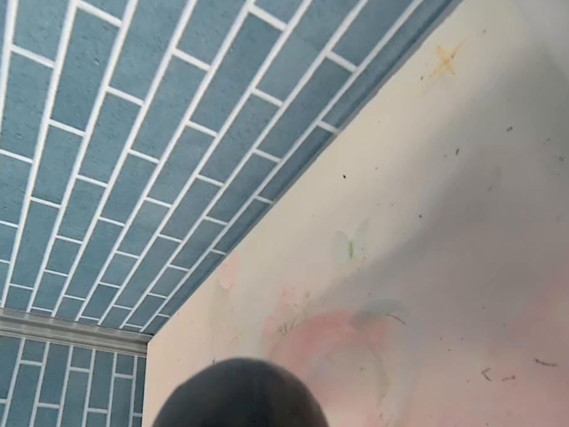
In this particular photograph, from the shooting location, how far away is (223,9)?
360mm

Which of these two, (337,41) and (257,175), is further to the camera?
(257,175)

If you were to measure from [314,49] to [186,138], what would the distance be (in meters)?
0.154

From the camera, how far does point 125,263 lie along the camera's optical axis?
0.611 m

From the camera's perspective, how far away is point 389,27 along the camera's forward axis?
0.397 metres

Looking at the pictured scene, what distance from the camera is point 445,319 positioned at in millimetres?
276

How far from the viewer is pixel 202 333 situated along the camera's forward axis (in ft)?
1.851

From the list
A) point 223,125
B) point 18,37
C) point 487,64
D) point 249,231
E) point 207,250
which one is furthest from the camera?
point 207,250

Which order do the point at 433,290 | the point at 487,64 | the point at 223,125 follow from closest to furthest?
1. the point at 433,290
2. the point at 487,64
3. the point at 223,125

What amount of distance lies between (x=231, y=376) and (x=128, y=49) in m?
0.362

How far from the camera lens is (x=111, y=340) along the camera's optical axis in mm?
753

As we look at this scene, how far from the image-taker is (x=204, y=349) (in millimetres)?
541

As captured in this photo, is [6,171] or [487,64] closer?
[487,64]

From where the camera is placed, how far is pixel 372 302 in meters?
0.329

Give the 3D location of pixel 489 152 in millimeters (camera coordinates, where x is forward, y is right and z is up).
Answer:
(288, 127, 35)

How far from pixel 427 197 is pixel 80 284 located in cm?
54.9

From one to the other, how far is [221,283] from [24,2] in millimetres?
356

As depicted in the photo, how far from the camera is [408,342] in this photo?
0.957ft

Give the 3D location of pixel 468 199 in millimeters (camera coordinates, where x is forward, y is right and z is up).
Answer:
(290, 116, 7)

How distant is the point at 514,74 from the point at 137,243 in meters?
0.470

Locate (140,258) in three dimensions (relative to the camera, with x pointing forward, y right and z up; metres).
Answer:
(0.608, -0.217, -0.066)

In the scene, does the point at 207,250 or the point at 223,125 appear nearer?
the point at 223,125

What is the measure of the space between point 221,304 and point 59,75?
12.10 inches
